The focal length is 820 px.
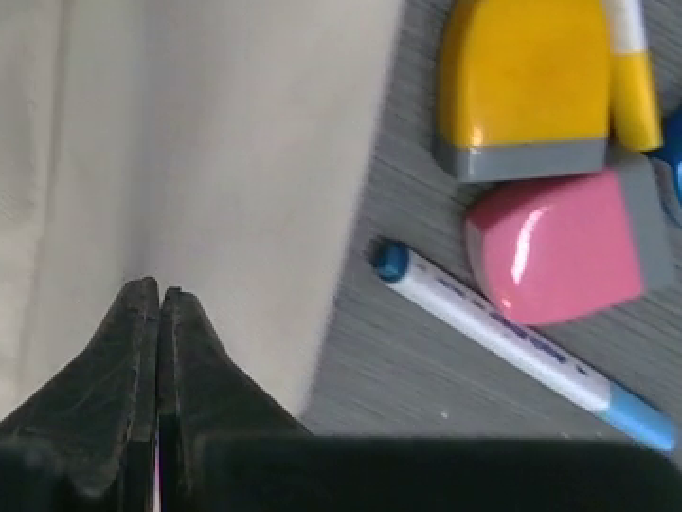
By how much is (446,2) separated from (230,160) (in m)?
0.078

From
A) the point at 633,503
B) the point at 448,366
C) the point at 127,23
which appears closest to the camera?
the point at 633,503

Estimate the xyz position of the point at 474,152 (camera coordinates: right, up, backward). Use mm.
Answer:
(36, 29, -238)

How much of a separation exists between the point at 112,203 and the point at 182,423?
0.141 metres

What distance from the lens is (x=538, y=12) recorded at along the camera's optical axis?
230 millimetres

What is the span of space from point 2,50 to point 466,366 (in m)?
0.181

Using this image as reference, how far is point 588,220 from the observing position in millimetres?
254

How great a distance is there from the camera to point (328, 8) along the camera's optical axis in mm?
217

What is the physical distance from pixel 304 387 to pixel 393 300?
0.042 m

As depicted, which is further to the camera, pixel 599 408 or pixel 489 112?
pixel 599 408

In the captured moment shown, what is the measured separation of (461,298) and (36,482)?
9.57 inches

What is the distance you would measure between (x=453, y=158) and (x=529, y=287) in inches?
1.82

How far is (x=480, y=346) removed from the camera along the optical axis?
287 mm

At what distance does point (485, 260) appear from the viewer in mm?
257

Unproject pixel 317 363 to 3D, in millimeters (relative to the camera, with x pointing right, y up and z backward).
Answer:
(-8, -33, -259)

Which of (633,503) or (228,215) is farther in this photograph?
(228,215)

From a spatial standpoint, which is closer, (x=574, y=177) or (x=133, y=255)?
(x=133, y=255)

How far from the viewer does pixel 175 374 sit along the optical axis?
0.100 m

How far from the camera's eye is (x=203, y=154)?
0.222 metres

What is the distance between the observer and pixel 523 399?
299 millimetres

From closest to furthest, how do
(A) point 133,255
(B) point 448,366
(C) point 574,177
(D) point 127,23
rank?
(D) point 127,23, (A) point 133,255, (C) point 574,177, (B) point 448,366

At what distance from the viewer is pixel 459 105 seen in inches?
9.28

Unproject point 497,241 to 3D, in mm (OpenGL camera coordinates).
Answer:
(44, 5, -254)
